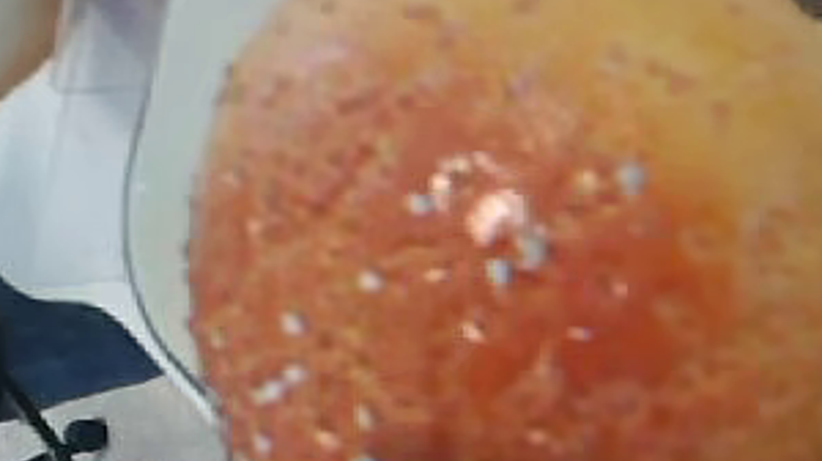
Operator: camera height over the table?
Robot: Approximately 0.168 metres.
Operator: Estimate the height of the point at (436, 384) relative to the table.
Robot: Approximately 0.083 metres.
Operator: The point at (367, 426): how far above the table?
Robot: Approximately 0.084 metres.
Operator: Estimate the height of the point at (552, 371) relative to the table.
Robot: Approximately 0.079 metres.
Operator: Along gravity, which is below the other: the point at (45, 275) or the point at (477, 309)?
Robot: The point at (45, 275).
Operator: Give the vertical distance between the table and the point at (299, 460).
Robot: Approximately 0.085 metres.
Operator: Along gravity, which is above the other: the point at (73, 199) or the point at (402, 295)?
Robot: The point at (402, 295).
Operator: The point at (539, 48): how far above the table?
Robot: Approximately 0.074 metres.
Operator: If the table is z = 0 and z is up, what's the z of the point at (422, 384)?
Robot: Approximately 0.083 metres.
